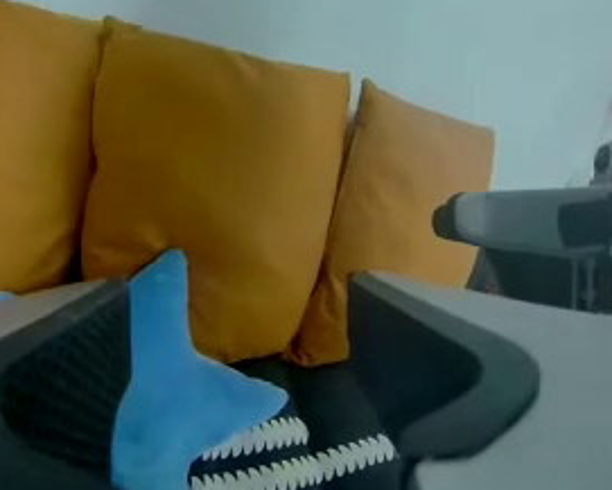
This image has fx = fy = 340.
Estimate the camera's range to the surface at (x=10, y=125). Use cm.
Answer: 29 cm
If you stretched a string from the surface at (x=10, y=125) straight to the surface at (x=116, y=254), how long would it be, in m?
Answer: 0.20 m
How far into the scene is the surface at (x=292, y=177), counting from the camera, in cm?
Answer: 47 cm
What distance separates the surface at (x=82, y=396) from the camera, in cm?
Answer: 7 cm
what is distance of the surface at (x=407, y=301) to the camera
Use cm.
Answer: 9 cm
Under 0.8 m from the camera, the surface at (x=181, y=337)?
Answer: yes
